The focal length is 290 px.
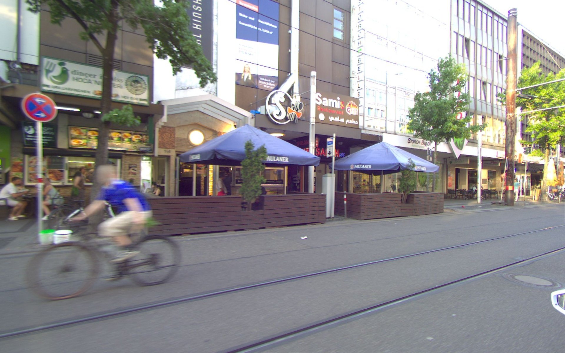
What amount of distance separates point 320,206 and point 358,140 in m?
7.56

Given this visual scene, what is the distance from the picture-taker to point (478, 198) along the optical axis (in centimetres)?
2265

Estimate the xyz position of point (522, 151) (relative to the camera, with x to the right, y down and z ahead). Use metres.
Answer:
(24.24, -2.63, 29.51)

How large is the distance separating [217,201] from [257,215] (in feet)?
4.41

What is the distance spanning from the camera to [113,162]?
46.4ft

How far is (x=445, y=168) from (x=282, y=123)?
1761 cm

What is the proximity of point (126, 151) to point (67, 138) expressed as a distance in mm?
1904

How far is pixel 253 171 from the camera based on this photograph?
8.55 metres

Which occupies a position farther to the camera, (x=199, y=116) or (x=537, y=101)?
(x=537, y=101)

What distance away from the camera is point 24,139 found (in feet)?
32.2

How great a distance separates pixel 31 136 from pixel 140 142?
3.31 metres

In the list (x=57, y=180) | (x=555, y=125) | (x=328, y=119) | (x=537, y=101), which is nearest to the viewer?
(x=57, y=180)

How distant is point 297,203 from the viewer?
31.7ft

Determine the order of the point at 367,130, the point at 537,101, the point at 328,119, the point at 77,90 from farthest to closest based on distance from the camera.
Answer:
the point at 537,101
the point at 367,130
the point at 328,119
the point at 77,90

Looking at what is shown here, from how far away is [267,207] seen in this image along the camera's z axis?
30.9ft

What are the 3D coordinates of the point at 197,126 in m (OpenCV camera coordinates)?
(-3.92, -2.26, 13.08)

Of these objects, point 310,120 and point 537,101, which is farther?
point 537,101

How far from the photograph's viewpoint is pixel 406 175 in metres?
12.7

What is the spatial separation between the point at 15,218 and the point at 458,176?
29.6 meters

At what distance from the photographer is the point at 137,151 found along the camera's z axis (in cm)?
1178

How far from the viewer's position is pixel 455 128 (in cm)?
1527

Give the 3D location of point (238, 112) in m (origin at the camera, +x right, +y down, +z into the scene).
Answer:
(-2.01, -2.77, 12.58)

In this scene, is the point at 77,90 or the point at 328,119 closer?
the point at 77,90
